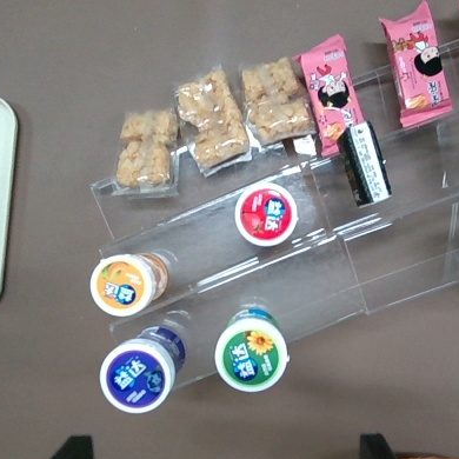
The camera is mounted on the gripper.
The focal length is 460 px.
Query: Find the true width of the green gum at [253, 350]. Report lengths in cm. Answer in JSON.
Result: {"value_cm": 6}
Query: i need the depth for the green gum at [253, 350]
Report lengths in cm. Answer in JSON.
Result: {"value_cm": 34}
